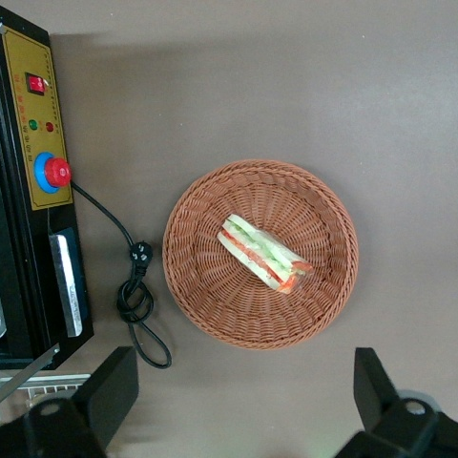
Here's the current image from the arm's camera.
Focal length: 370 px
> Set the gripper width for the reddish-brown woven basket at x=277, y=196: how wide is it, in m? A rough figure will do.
The real width of the reddish-brown woven basket at x=277, y=196 is roughly 0.29 meters.
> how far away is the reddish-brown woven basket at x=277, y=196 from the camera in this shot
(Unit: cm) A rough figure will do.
The camera is separated from the reddish-brown woven basket at x=277, y=196 by 57 centimeters.
